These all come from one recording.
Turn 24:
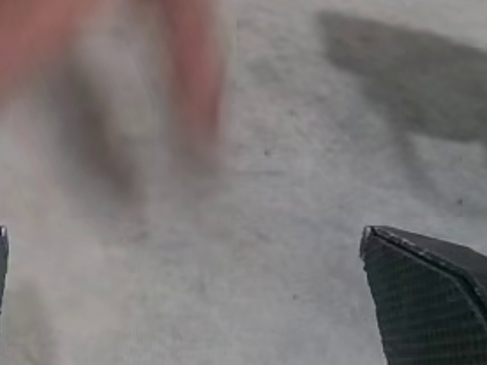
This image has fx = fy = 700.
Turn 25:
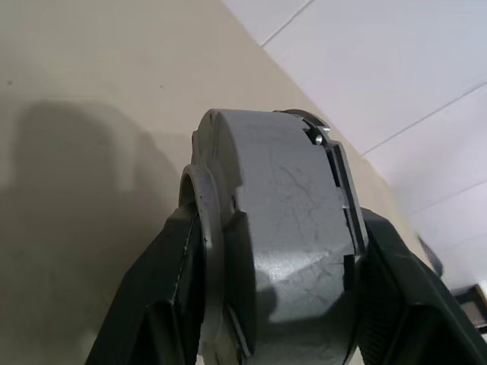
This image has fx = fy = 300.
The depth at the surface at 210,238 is 73mm.
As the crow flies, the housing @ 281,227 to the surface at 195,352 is 34mm.
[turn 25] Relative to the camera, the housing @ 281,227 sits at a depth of 68mm.
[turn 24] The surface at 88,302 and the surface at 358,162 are 109mm apart.
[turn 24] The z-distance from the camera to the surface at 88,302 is 170mm.
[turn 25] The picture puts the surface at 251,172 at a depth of 72mm.
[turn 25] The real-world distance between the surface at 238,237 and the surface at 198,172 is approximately 26mm.
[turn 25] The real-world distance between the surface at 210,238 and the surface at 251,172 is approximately 19mm.
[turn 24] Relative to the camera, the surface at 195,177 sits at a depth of 212mm.
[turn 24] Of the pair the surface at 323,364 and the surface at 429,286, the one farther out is the surface at 323,364.
